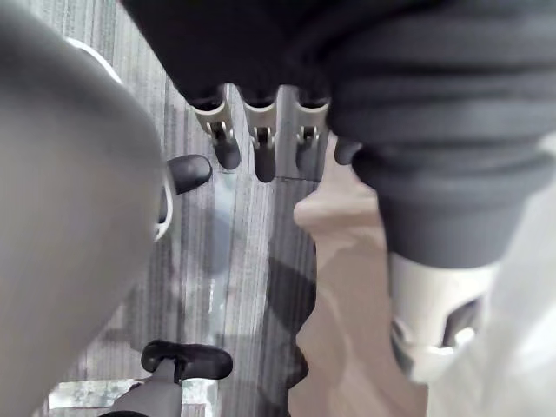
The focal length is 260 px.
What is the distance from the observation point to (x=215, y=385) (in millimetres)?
649

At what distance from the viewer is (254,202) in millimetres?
624

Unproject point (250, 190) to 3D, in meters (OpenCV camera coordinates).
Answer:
(-0.082, -0.062, 0.618)

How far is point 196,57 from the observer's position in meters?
0.078

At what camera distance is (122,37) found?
52.5cm

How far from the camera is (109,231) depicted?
0.123m

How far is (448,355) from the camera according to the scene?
0.072 meters

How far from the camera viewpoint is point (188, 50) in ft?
0.248

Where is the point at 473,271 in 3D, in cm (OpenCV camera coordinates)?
(4.3, 1.2, 6.0)

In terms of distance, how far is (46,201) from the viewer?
0.088 metres

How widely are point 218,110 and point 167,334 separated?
635 millimetres

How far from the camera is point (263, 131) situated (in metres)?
0.143

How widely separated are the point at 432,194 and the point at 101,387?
0.806m

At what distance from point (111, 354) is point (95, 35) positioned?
0.672m

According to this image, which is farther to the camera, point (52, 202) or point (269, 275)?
point (269, 275)

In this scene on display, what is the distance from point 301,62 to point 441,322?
76mm

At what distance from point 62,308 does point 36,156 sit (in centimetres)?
6.0

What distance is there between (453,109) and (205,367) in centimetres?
66.8

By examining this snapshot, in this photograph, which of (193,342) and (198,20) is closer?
(198,20)

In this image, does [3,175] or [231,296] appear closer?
[3,175]

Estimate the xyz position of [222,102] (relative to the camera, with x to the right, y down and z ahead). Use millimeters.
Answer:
(-29, -53, 121)

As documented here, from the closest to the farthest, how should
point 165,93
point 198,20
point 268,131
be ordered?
1. point 198,20
2. point 268,131
3. point 165,93

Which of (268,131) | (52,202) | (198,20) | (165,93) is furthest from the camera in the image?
(165,93)
